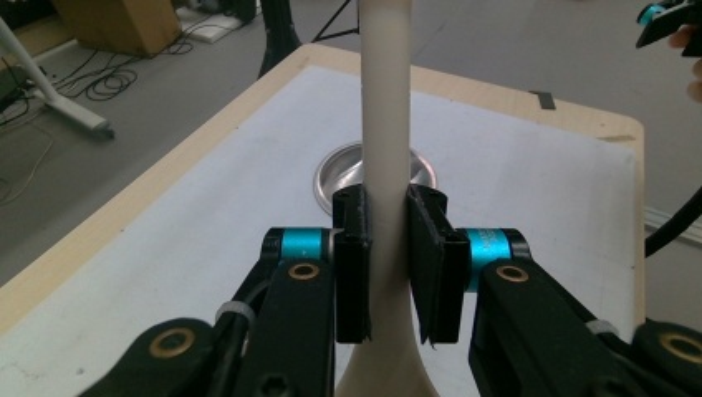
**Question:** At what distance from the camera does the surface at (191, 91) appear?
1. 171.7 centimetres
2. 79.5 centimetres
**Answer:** 1

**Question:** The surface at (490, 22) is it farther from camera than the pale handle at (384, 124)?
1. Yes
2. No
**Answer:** 1

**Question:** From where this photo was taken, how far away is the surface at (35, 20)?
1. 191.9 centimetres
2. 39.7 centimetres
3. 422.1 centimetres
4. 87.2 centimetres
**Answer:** 1

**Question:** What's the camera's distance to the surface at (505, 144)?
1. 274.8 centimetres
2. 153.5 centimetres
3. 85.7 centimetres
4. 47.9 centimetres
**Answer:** 4

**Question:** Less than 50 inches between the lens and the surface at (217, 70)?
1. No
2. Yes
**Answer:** 1

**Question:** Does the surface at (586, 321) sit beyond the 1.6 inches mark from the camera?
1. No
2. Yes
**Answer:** 2

